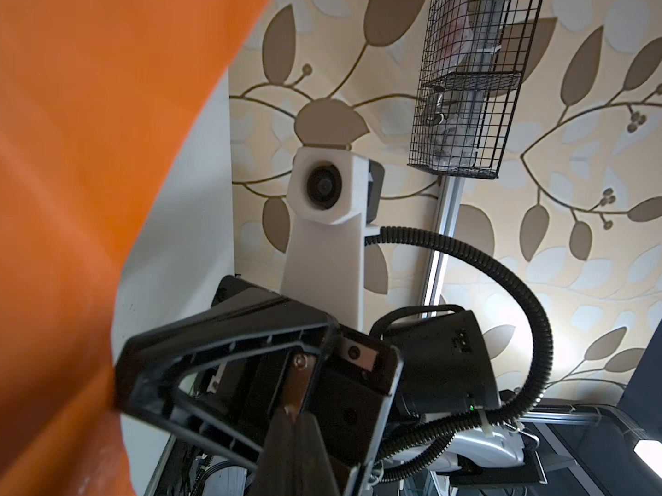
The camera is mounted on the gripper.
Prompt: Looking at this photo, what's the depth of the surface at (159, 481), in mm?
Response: 266 millimeters

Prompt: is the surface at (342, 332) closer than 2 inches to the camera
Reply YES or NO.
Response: NO

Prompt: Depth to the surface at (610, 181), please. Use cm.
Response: 63.5 centimeters

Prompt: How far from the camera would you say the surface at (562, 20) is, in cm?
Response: 54.5 centimeters

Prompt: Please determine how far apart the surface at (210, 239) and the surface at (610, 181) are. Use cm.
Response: 72.1 centimeters

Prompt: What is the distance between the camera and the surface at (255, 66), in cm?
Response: 52.1 centimeters

